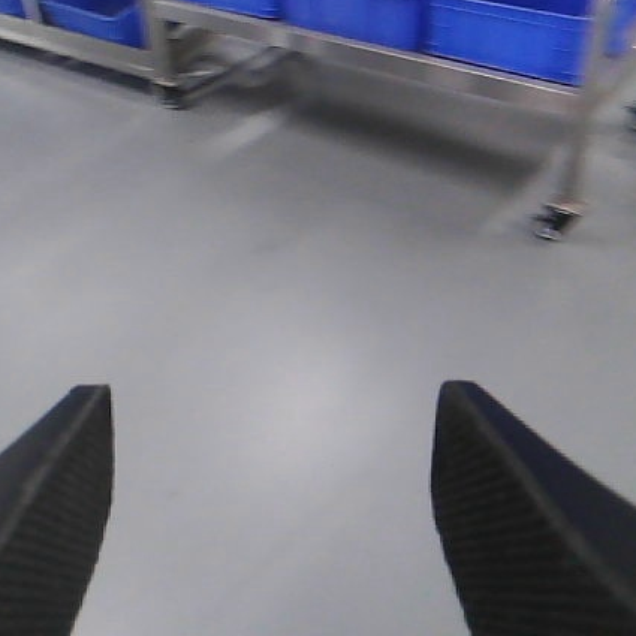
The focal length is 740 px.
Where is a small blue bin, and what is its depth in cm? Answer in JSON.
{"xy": [518, 21], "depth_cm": 177.9}
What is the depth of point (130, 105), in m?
2.712
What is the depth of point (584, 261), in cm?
185.1
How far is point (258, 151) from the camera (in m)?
2.389
